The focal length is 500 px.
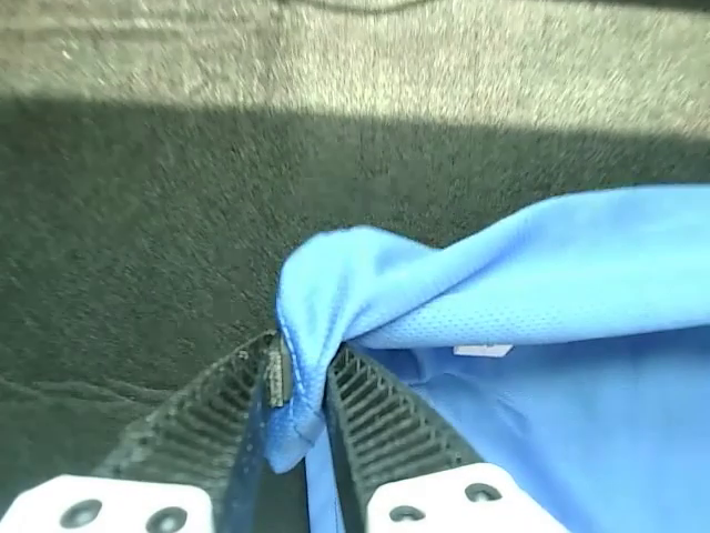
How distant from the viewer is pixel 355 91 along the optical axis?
0.710 feet

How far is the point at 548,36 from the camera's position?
206mm

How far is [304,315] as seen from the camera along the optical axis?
0.410 ft

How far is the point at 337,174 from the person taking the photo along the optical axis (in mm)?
217

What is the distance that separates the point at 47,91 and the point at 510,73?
201 millimetres

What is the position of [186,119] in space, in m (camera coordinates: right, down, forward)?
(-0.067, -0.060, 0.220)

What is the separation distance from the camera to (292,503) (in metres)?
0.218

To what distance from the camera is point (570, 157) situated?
207mm

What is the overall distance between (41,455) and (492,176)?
0.236 meters

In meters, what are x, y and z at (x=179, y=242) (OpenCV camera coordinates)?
(-0.071, -0.007, 0.221)

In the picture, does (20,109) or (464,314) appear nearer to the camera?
(464,314)

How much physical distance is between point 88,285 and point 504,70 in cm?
20.1

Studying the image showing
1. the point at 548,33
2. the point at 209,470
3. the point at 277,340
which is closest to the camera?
the point at 209,470

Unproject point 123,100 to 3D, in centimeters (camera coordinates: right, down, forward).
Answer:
(-9.5, -6.9, 22.1)

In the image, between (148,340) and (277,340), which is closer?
(277,340)

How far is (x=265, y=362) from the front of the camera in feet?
0.378

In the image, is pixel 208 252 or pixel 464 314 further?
pixel 208 252

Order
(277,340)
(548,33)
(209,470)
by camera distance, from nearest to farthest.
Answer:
(209,470) < (277,340) < (548,33)

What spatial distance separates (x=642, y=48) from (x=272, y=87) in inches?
5.92

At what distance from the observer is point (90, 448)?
0.229 metres

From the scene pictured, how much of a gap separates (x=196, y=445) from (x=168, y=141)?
165 mm

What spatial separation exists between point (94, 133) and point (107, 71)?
28 mm

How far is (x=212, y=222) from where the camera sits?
8.64 inches
